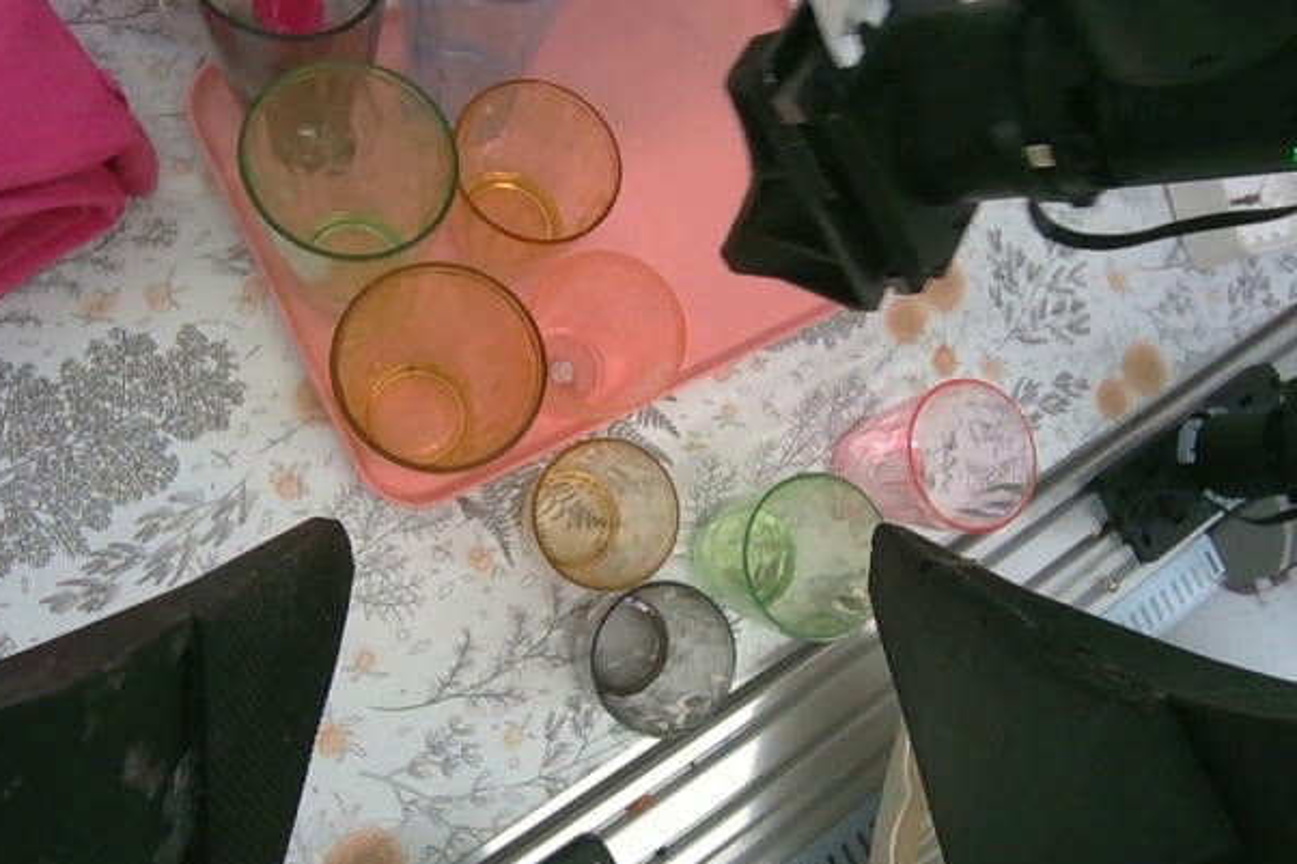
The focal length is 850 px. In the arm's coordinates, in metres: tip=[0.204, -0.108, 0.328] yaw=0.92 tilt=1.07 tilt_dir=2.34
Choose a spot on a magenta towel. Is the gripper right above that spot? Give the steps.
Magenta towel: at (35, 151)
Where the gripper would land: (449, 568)
Offset right in the picture ≈ -0.192 m
Offset up in the picture ≈ 0.174 m
Picture right, in the arm's axes = (cos(yaw), sin(yaw)) = (cos(0.92), sin(0.92)) = (0.606, 0.796)
Picture up, in the arm's axes = (-sin(yaw), cos(yaw)) = (-0.796, 0.606)
Move = offset right × picture right + offset up × picture up = -0.192 × (0.606, 0.796) + 0.174 × (-0.796, 0.606) = (-0.255, -0.047) m
Target = tip + move = (0.204, -0.108) + (-0.255, -0.047) = (-0.051, -0.155) m
Distance to move = √((-0.255)² + (-0.047)²) = 0.259 m
Lined up (within 0.02 m)? 0.259 ≥ 0.02, so no
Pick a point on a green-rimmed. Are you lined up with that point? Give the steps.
Green-rimmed: at (783, 554)
Where the gripper would land: (449, 568)
Offset right in the picture ≈ 0.193 m
Offset up in the picture ≈ 0.010 m
Picture right, in the arm's axes = (cos(yaw), sin(yaw)) = (cos(0.92), sin(0.92)) = (0.606, 0.796)
Picture up, in the arm's axes = (-sin(yaw), cos(yaw)) = (-0.796, 0.606)
Move = offset right × picture right + offset up × picture up = 0.193 × (0.606, 0.796) + 0.010 × (-0.796, 0.606) = (0.109, 0.160) m
Target = tip + move = (0.204, -0.108) + (0.109, 0.160) = (0.313, 0.052) m
Distance to move = √(0.109² + 0.160²) = 0.194 m
Lined up (within 0.02 m)? 0.194 ≥ 0.02, so no
